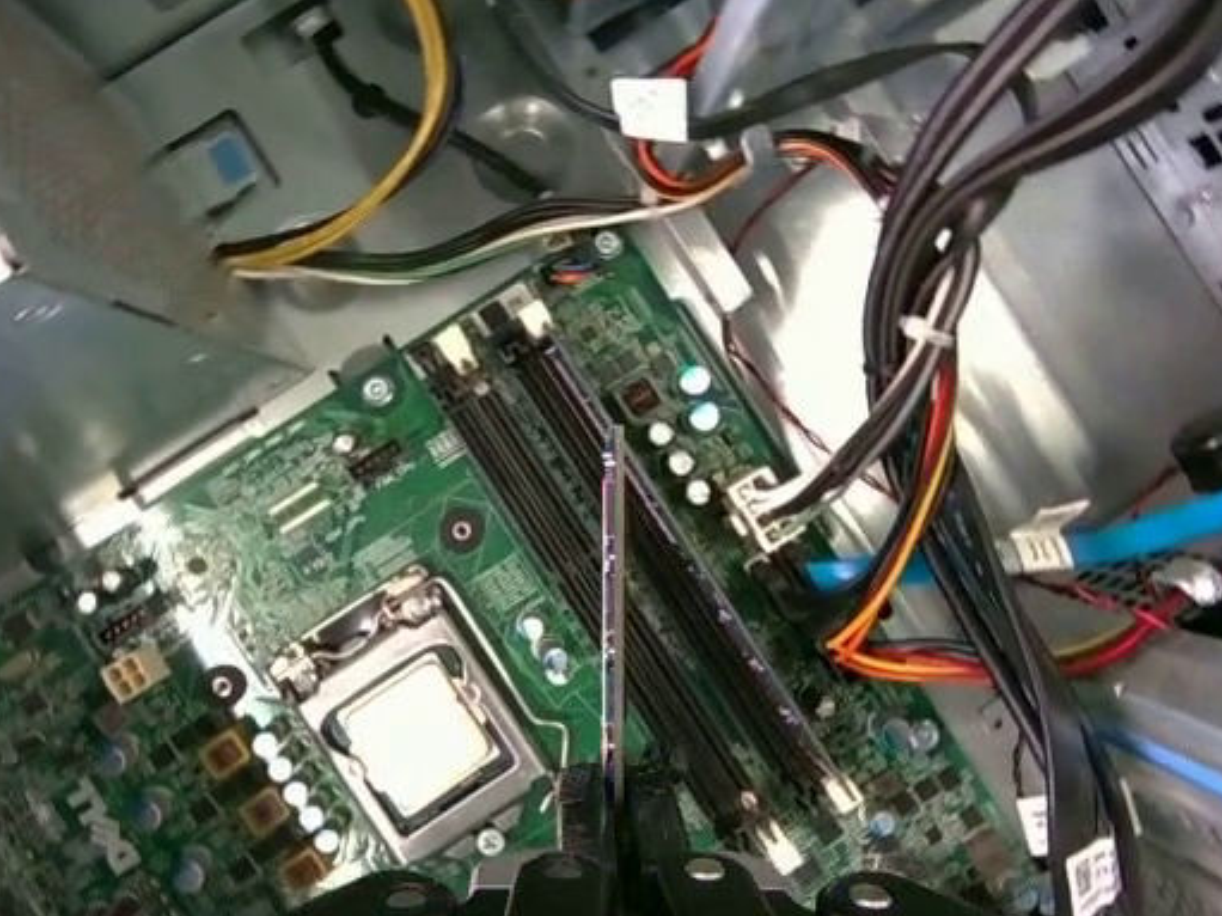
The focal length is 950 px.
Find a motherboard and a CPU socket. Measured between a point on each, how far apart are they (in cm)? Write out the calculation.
Motherboard: pixel (319, 675), depth ≈ 24.7 cm
CPU socket: pixel (414, 723), depth ≈ 24.5 cm
Offset in the image plane ≈ 2.8 cm
Depth offset = 24.7 - 24.5 = 0.2 cm
Distance = √(offset in the image plane² + depth offset²) = √(2.8² + 0.2²) = 2.8 cm
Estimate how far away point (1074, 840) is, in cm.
18.1
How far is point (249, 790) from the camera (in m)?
0.247
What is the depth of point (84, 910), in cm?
24.6
